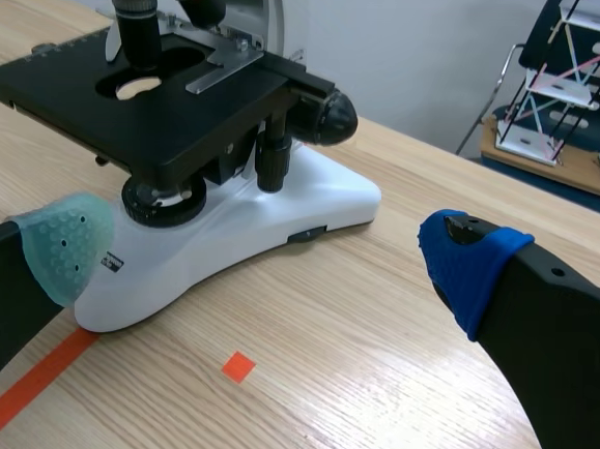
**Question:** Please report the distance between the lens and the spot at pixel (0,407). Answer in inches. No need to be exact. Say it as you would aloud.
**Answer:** Eleven inches

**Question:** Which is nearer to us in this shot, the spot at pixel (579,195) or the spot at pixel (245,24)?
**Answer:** The spot at pixel (245,24)

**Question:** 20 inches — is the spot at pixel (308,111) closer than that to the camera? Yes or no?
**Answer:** Yes

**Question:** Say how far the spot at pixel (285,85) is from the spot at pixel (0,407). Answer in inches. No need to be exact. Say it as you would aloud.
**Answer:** Twelve inches

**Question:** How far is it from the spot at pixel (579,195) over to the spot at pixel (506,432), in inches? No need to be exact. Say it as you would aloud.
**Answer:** Thirty-eight inches

